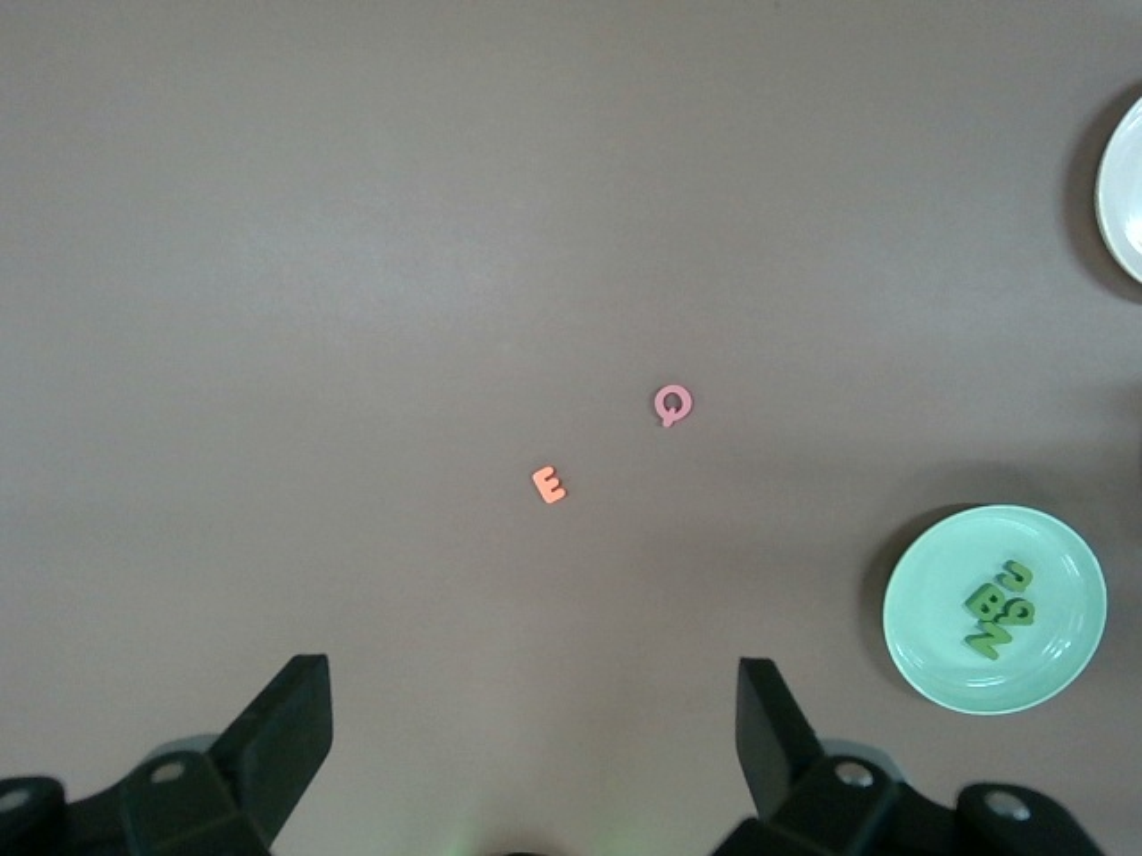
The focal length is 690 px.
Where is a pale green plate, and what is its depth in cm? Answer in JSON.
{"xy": [960, 553], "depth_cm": 63.8}
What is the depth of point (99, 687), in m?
0.693
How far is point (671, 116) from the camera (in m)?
0.604
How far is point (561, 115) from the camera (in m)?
0.607
